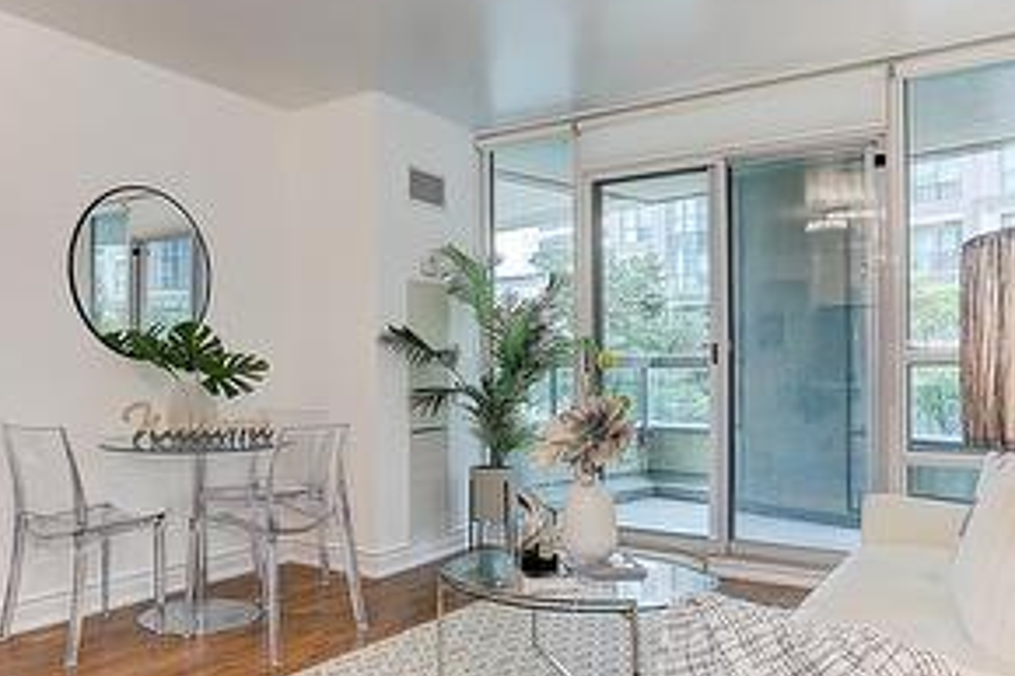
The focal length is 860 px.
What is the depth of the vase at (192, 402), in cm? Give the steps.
Edge pixels: (165, 401), (220, 401)
Real size: about 23.9 cm
Apparent size = 220 - 165 = 55 px
Depth = focal length * real size / apparent size = 860 * 23.9 / 55 = 373.7 cm
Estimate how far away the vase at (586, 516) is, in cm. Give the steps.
Edge pixels: (585, 477), (592, 564)
Real size: about 27.3 cm
Apparent size = sqrt((592 - 585)^2 + (564 - 477)^2) = 87 px
Depth = focal length * real size / apparent size = 860 * 27.3 / 87 = 269.9 cm
